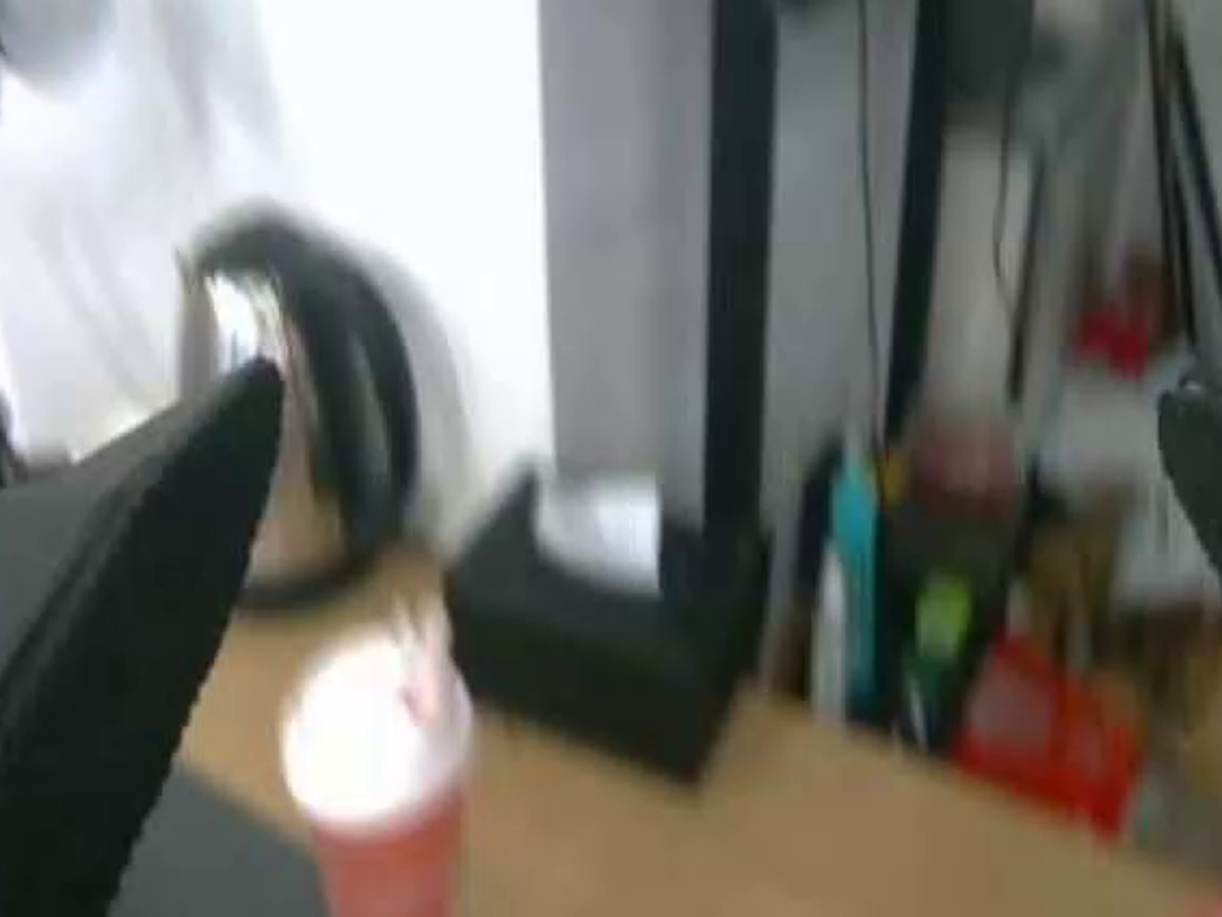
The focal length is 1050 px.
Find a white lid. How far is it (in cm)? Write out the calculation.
Location: (373, 740)
Edge pixels: (281, 767), (466, 695)
Span in the image = √((466 − 281)² + (767 − 695)²) = 199 px
Actual span ≈ 8.9 cm
Distance = focal length × actual span ÷ span in the image = 1050 × 8.9 ÷ 199 = 47.0 cm
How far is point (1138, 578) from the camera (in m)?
1.846
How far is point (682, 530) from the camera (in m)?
0.792
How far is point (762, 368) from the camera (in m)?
0.883
